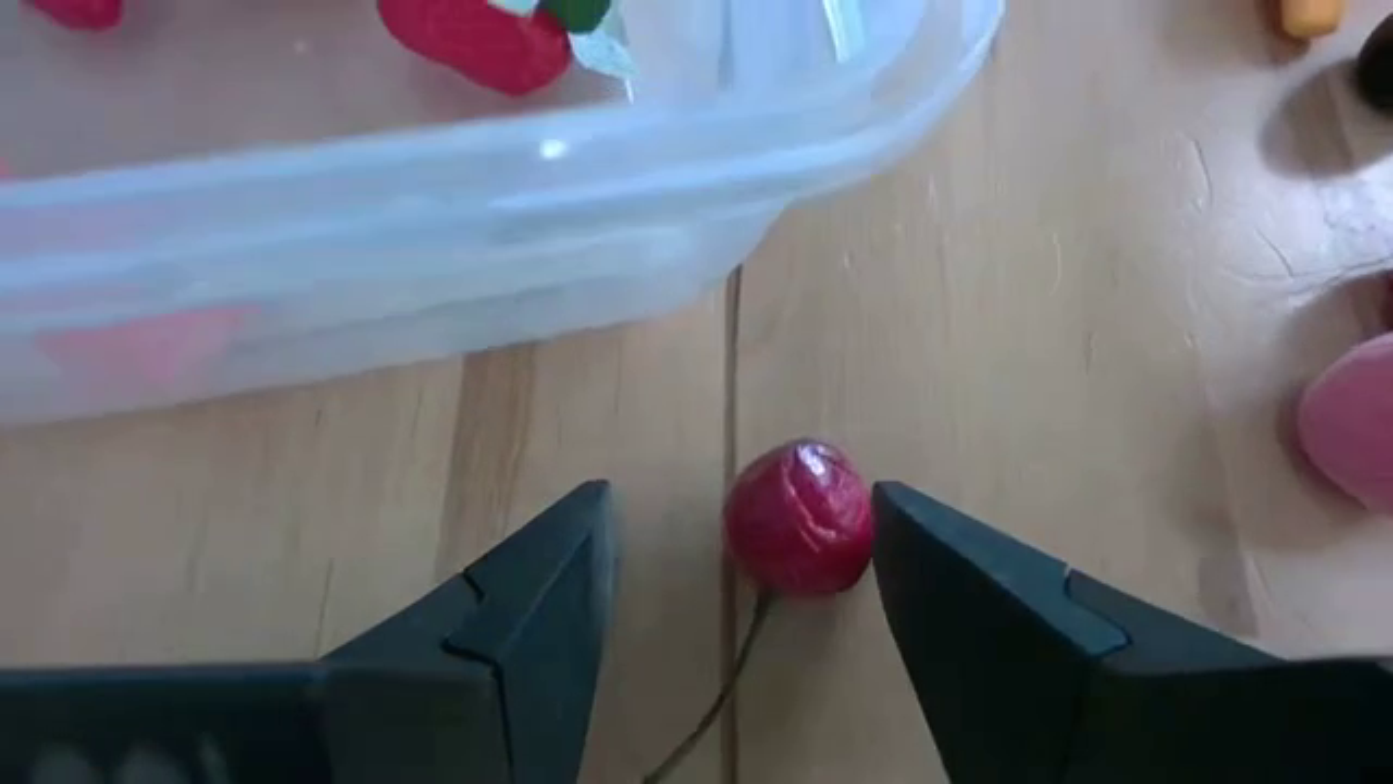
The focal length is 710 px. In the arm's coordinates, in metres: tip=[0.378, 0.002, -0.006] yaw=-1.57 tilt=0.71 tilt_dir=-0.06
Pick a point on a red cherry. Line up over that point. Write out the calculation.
Red cherry: pixel (799, 519)
Going straight down, the gripper lands at: (762, 509)
Offset right in the picture ≈ 0.004 m
Offset up in the picture ≈ -0.003 m
Picture right, in the arm's axes = (cos(yaw), sin(yaw)) = (cos(-1.57), sin(-1.57)) = (0.001, -1.000)
Picture up, in the arm's axes = (-sin(yaw), cos(yaw)) = (1.000, 0.001)
Move = offset right · picture right + offset up · picture up = 0.004 · (0.001, -1.000) + (-0.003) · (1.000, 0.001) = (-0.003, -0.004) m
New position = tip + move = (0.378, 0.002) + (-0.003, -0.004) = (0.375, -0.002) m
Length of the move = √((-0.003)² + (-0.004)²) = 0.005 m
Lined up before moving (within 0.02 m)? 0.005 < 0.02, so yes
